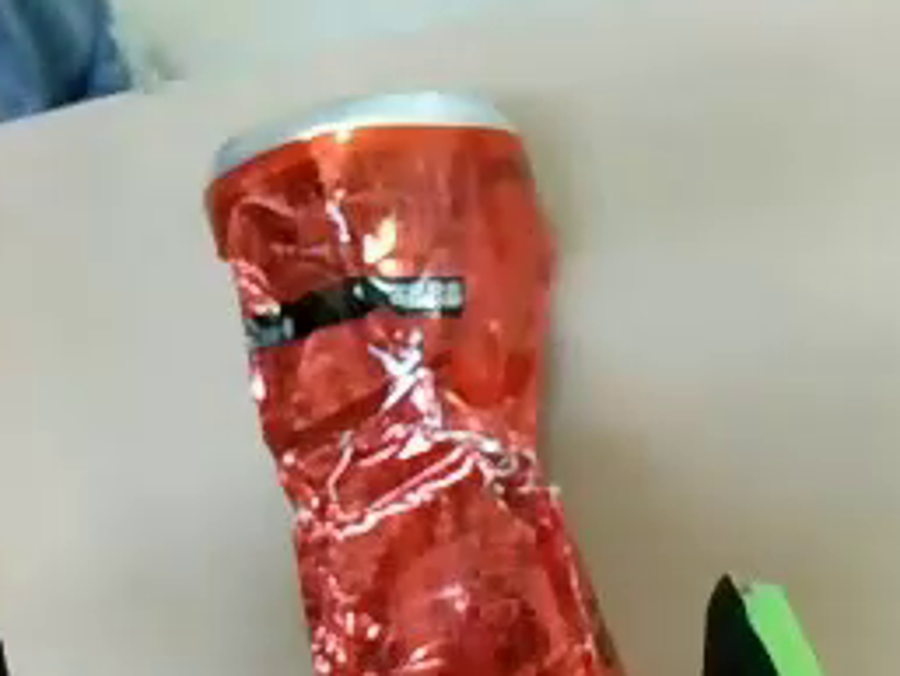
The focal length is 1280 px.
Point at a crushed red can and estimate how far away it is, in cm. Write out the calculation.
Location: (376, 222)
Edge pixels: (300, 555), (556, 498)
Apparent size = √((556 − 300)² + (555 − 498)²) = 262 px
Actual size ≈ 3.7 cm
Depth = focal length × actual size ÷ apparent size = 1280 × 3.7 ÷ 262 = 18.1 cm
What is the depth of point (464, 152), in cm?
17.8
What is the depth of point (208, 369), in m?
0.226
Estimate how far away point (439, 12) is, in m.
1.094
